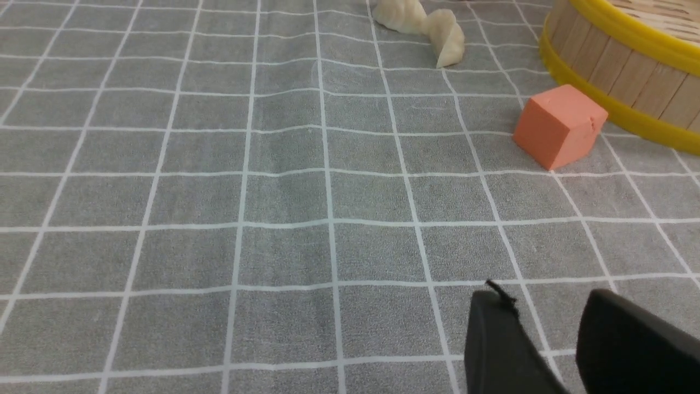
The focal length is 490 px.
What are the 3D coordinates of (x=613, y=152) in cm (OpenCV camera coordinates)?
(18.1, -3.5, 34.5)

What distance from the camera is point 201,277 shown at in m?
0.241

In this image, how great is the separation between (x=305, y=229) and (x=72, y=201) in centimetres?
12.5

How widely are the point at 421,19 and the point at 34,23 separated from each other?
313 mm

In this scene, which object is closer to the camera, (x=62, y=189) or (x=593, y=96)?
(x=62, y=189)

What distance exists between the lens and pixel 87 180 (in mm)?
277

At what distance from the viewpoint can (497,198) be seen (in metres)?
0.303

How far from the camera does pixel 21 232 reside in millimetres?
248

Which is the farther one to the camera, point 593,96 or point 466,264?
point 593,96

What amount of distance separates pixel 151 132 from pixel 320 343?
17.7cm

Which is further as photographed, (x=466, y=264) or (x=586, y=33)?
(x=586, y=33)

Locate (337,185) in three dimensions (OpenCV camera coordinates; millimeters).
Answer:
(-10, -10, 292)

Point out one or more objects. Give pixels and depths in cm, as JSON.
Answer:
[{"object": "steamer wall", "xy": [618, 71], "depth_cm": 34.2}]

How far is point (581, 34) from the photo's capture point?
36.8 cm

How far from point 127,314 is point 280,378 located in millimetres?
77

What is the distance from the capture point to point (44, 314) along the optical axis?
0.222 m

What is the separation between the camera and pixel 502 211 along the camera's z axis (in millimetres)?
296

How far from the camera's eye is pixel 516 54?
16.78 inches
